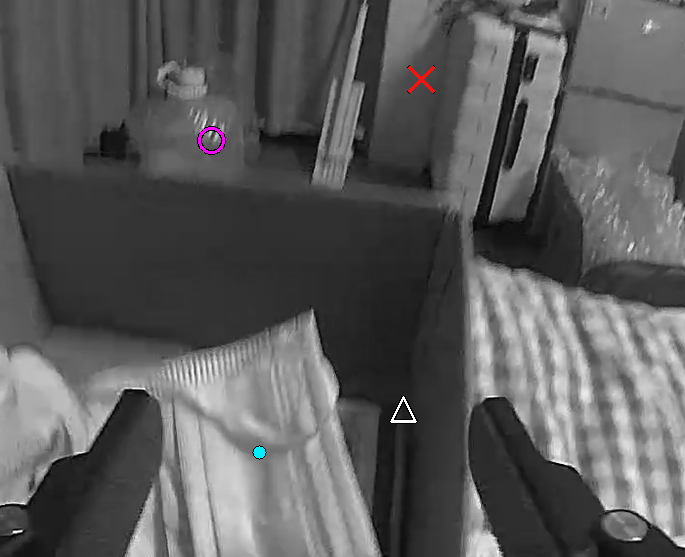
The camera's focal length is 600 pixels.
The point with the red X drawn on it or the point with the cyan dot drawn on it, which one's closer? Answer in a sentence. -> That's the point with the cyan dot drawn on it.
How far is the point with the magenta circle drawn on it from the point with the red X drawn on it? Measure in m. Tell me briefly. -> Around 0.81 m, point to point.
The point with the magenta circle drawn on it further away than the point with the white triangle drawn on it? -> Yep
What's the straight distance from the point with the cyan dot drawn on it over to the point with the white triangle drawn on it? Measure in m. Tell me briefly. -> Roughly 0.09 m.
